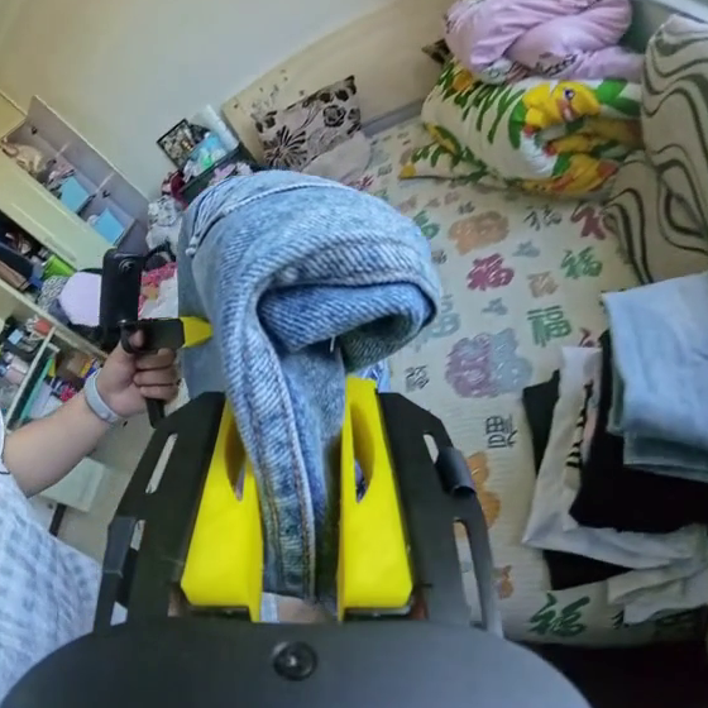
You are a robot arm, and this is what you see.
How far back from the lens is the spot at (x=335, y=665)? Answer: Around 0.04 meters.
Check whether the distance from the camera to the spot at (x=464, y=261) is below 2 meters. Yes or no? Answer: Yes.
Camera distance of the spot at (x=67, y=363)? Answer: Around 2.12 meters.
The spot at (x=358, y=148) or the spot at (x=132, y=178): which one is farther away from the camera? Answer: The spot at (x=132, y=178).
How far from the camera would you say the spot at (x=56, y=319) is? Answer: Around 2.02 meters.
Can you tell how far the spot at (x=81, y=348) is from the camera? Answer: Around 2.19 meters.
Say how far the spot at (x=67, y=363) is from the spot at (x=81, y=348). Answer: Around 0.16 meters.
